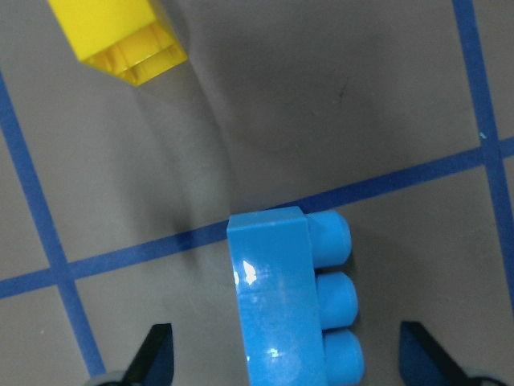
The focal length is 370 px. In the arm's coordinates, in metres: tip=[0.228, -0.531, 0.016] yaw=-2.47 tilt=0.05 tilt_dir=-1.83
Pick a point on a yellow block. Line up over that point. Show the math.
Yellow block: at (125, 38)
Going straight down, the gripper lands at: (288, 328)
Offset right in the picture: about -0.061 m
Offset up in the picture: about 0.120 m
Picture right, in the arm's axes = (cos(yaw), sin(yaw)) = (cos(-2.47), sin(-2.47)) = (-0.783, -0.622)
Picture up, in the arm's axes = (-sin(yaw), cos(yaw)) = (0.622, -0.783)
Move = offset right * picture right + offset up * picture up = -0.061 * (-0.783, -0.622) + 0.120 * (0.622, -0.783) = (0.122, -0.056) m
Goal = tip + move = (0.228, -0.531) + (0.122, -0.056) = (0.350, -0.587) m
Distance to move = sqrt(0.122^2 + (-0.056)^2) = 0.134 m
Lined up before the move (within 0.02 m)? 0.134 >= 0.02, so no
